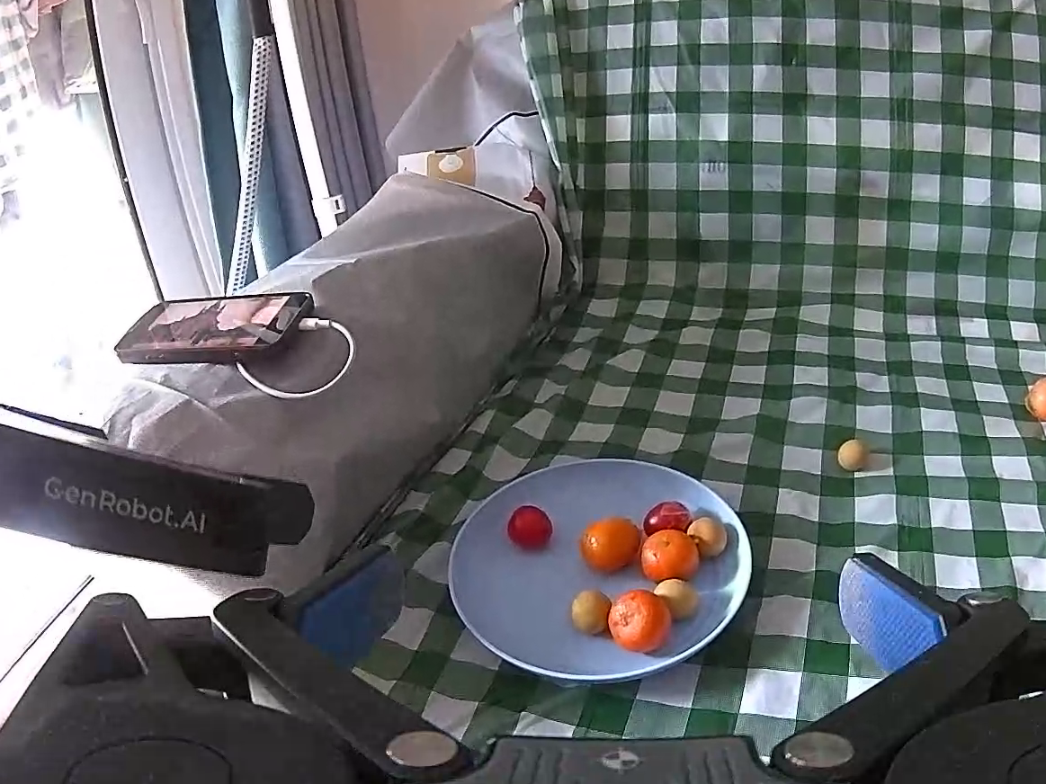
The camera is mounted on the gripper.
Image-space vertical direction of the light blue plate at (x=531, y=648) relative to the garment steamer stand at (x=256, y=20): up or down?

down

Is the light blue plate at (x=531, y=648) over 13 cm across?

yes

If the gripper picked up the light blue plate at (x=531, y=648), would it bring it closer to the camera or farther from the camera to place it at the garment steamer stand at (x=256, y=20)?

farther

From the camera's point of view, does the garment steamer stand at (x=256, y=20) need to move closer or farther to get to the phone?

closer

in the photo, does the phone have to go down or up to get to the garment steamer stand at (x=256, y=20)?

up

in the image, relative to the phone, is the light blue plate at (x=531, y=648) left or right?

right

